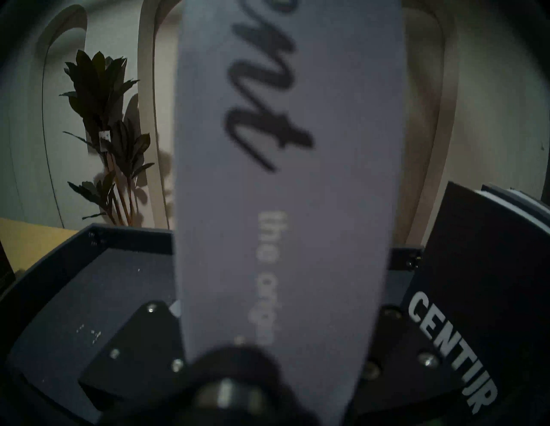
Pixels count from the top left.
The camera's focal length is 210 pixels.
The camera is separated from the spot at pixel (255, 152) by 5.4cm.
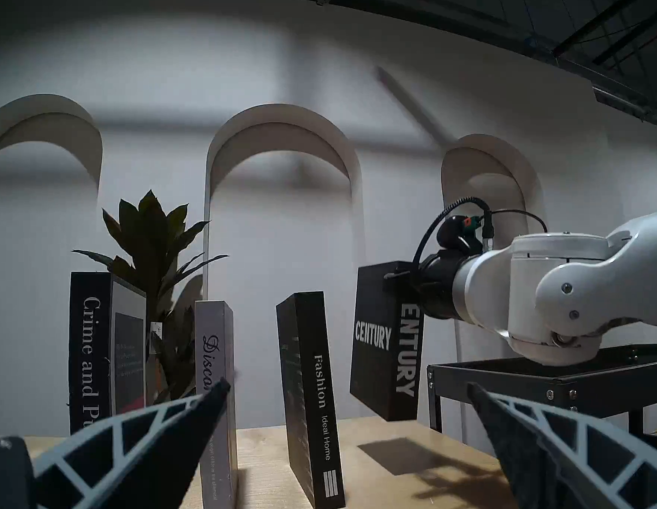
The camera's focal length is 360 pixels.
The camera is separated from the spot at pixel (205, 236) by 176.3cm.
